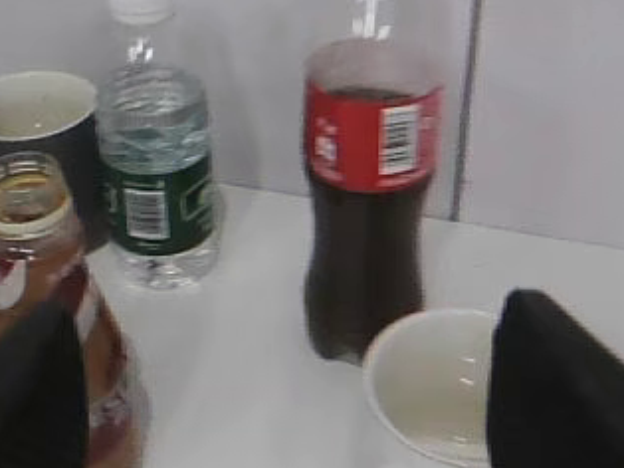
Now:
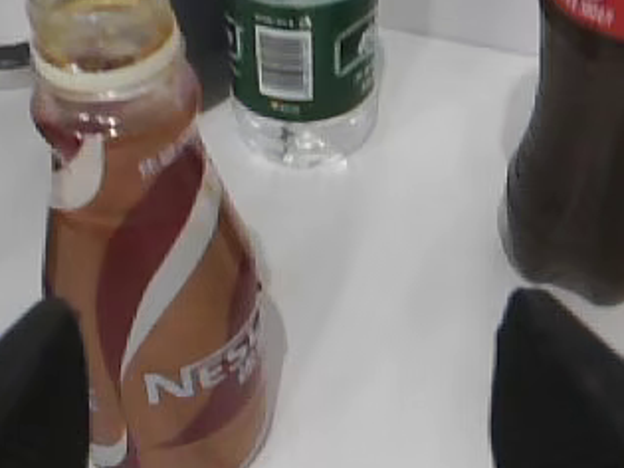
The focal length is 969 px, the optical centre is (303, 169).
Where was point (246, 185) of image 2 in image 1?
[122, 303]
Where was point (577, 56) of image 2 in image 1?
[329, 202]
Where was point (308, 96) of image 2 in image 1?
[165, 236]
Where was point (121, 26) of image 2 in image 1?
[37, 195]
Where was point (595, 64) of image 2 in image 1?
[338, 205]
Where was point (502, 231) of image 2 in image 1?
[304, 324]
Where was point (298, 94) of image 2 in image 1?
[157, 235]
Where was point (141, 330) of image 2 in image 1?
hidden
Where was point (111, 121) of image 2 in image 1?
[30, 251]
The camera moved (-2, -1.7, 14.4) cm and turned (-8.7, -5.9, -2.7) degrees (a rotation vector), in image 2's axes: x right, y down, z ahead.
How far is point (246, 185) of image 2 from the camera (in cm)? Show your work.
In image 1: (122, 303)
Lens distortion: small
Corrected for the turn = (122, 303) rotated by (8.7, 5.9, 2.7) degrees = (222, 148)
Shift in y = 148 - 185 = -37 px
Pixels from centre = 148 - 169 = -21 px
Depth = (focal length * move down - pixels from centre * move ahead) / shift = (969 * (-1.7) - (-21) * 14.4) / (-37) = (-1647.3 - (-302.4)) / (-37) = -1344.9 / (-37) = 36.3 cm
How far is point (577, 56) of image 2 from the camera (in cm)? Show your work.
In image 1: (329, 202)
Lens distortion: small
Corrected for the turn = (329, 202) rotated by (8.7, 5.9, 2.7) degrees = (432, 58)
Shift in x = 432 - 577 = -145 px
Pixels from centre = 432 - 303 = 129 px
Depth = (focal length * move right - pixels from centre * move ahead) / shift = (969 * (-2) - 129 * 14.4) / (-145) = (-1938 - 1857.6) / (-145) = -3795.6 / (-145) = 26.2 cm
